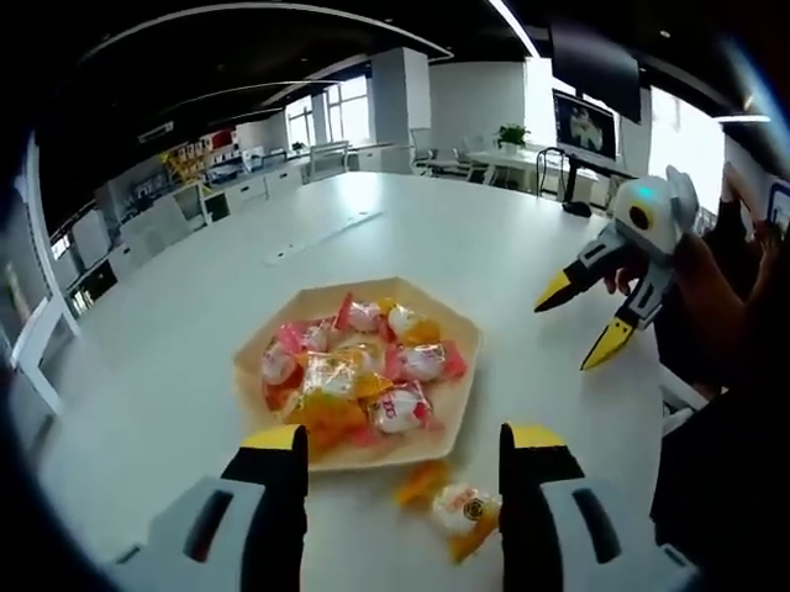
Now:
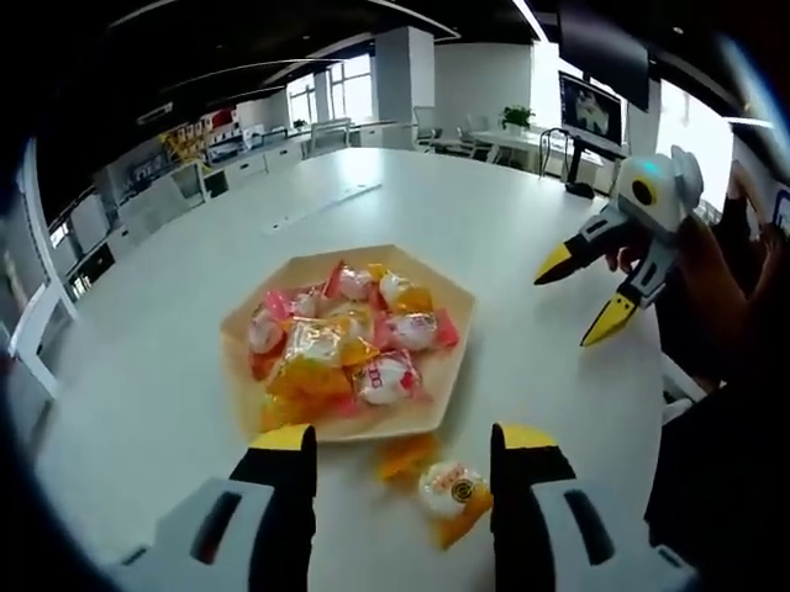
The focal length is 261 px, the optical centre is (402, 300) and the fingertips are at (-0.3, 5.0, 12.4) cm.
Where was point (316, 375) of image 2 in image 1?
[334, 408]
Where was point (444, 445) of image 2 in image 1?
[455, 468]
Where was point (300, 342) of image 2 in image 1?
[317, 376]
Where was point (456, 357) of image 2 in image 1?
[464, 385]
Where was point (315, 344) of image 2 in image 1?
[332, 379]
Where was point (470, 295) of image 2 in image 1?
[476, 326]
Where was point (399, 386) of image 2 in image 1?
[412, 416]
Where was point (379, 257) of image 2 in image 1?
[386, 289]
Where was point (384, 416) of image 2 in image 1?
[398, 444]
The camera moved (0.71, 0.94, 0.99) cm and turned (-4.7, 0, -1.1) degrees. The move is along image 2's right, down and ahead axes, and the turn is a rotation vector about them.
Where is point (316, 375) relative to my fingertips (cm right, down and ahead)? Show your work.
Same point in image 1: (334, 408)
Lens distortion: small
Corrected for the turn = (334, 408) rotated by (4.7, 0, 1.1) degrees = (334, 382)
Disparity in x = 334 − 316 = 18 px
Pixels from centre = 334 − 402 = -68 px
Depth = (focal length × move right − pixels from centre × move ahead) ÷ disparity = (261 × 0.71 − (-68) × 0.99) ÷ 18 = (185.31 − (-67.32)) ÷ 18 = 252.63 ÷ 18 = 14.0 cm
Right of the camera ≈ -4.9 cm
Down from the camera ≈ 4.3 cm
Offset = (right, down, depth) − fingertips = (-4.9, 4.3, 14.0) − (-0.3, 5.0, 12.4) = (-4.6, -0.7, 1.6) cm
Between the fingers? no
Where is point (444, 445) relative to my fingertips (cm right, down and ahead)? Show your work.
Same point in image 1: (455, 468)
Lens distortion: too large to triangulate
Depth ≈ 15.0 cm
Right of the camera ≈ 2.7 cm
Down from the camera ≈ 9.4 cm
Offset = (right, down, depth) − fingertips = (2.7, 9.4, 15.0) − (-0.3, 5.0, 12.4) = (3.0, 4.4, 2.6) cm
Between the fingers? no
